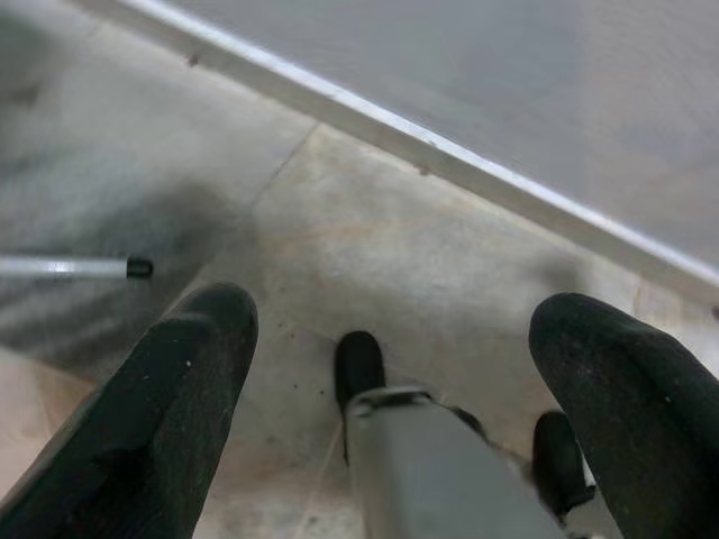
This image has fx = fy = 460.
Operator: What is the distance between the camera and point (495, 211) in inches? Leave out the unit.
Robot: 27.4
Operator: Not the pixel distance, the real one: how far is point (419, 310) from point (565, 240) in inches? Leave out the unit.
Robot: 9.9
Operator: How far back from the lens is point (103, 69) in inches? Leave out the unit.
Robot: 26.7
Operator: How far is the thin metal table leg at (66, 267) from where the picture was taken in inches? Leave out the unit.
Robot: 24.9
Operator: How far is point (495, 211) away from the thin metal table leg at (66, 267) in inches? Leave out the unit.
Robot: 24.6
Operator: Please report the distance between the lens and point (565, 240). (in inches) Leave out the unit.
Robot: 27.6
